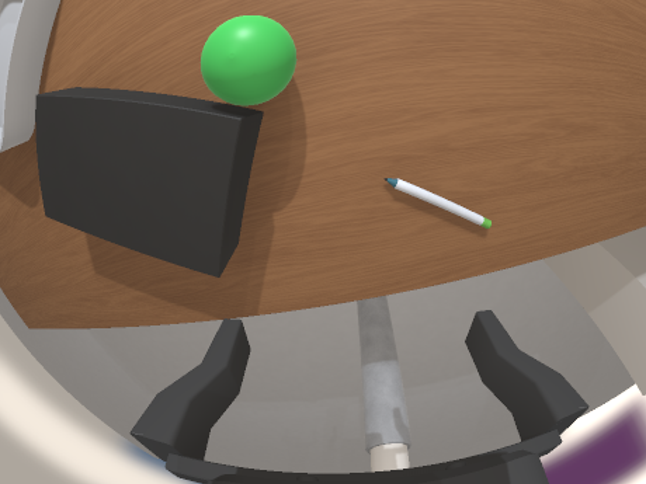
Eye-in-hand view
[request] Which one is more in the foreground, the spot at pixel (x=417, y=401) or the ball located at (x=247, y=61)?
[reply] the ball located at (x=247, y=61)
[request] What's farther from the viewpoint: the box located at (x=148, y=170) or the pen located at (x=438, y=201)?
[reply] the pen
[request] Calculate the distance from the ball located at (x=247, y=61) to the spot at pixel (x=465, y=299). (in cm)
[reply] 141.4 centimeters
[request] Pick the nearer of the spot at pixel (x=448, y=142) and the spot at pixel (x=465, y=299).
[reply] the spot at pixel (x=448, y=142)
